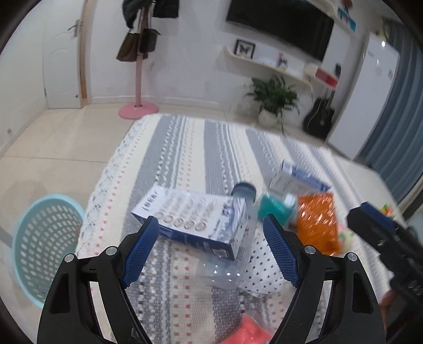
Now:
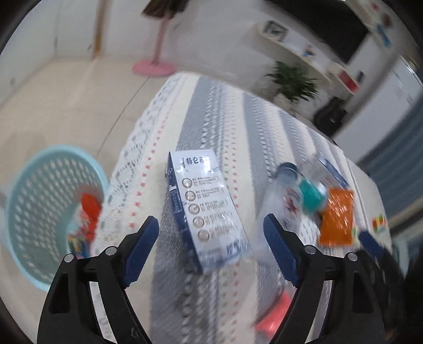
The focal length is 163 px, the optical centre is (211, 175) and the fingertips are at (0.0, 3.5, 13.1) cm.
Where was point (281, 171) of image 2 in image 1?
[235, 192]
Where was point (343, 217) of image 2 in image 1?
[323, 224]
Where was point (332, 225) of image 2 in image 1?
[310, 234]
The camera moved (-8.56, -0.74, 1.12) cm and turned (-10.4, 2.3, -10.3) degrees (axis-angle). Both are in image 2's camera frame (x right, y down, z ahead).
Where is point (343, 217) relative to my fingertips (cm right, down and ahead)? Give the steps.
Match in image 1: (323, 224)
Lens distortion: too large to triangulate
Estimated depth: about 21.7 cm
Right of the camera: about 23.8 cm
Down from the camera: about 7.7 cm
Offset = (right, down, depth) - fingertips = (23.8, 7.7, 21.7) - (0.0, 3.5, 13.1) = (23.8, 4.2, 8.6) cm
Between the fingers? no
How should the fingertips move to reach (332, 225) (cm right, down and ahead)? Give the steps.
Match in image 1: (310, 234)
Lens distortion: too large to triangulate
Estimated depth: about 22.6 cm
Right of the camera: about 21.9 cm
Down from the camera: about 9.0 cm
Offset = (right, down, depth) - fingertips = (21.9, 9.0, 22.6) - (0.0, 3.5, 13.1) = (21.9, 5.5, 9.5) cm
Between the fingers? no
